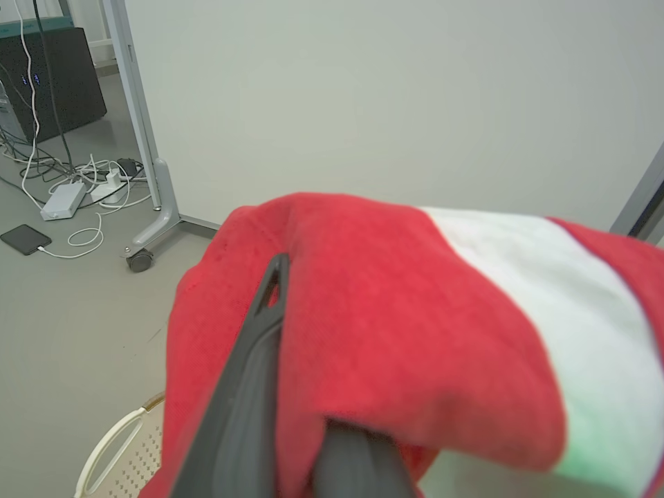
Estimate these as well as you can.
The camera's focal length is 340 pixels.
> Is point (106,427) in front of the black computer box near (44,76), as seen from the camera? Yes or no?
yes
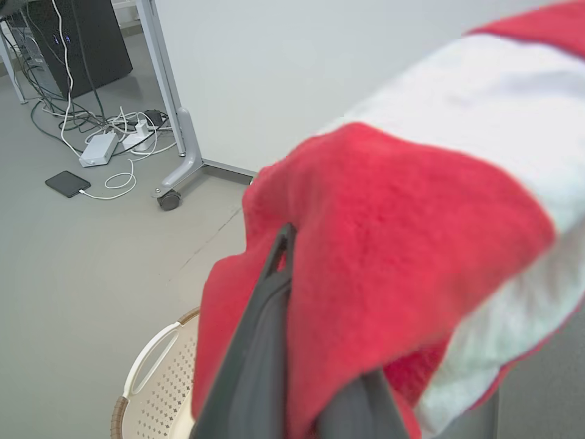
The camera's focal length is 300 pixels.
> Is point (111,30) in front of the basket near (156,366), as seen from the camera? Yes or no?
no
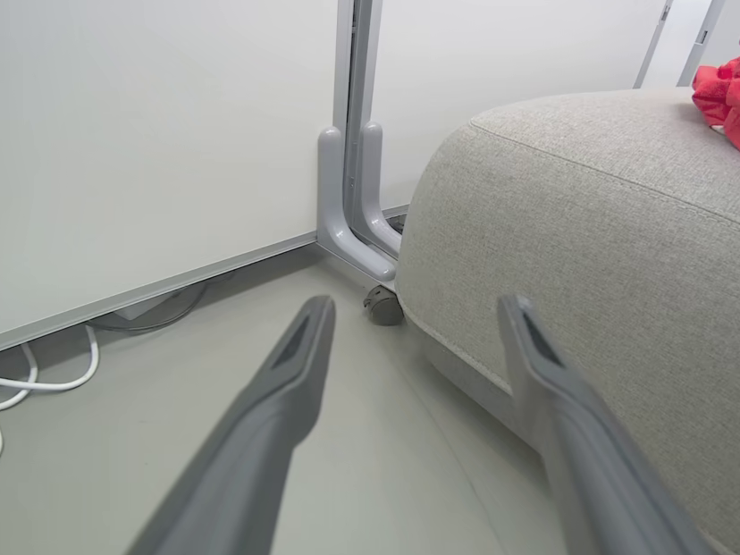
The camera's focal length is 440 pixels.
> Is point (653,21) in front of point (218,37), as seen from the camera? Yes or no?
no
